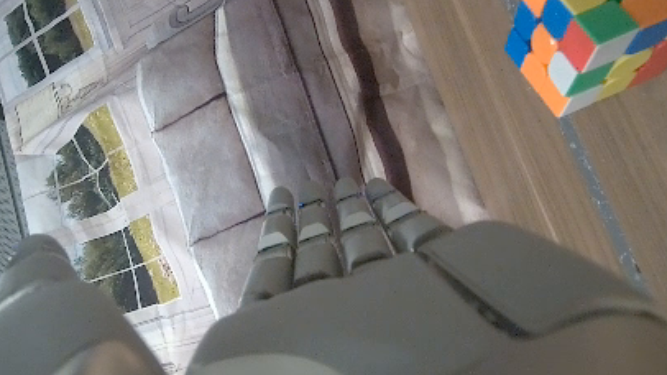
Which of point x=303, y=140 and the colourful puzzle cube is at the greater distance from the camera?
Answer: Point x=303, y=140.
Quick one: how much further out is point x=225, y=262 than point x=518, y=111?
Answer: About 15.9 centimeters.
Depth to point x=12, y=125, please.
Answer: About 68.4 centimeters.
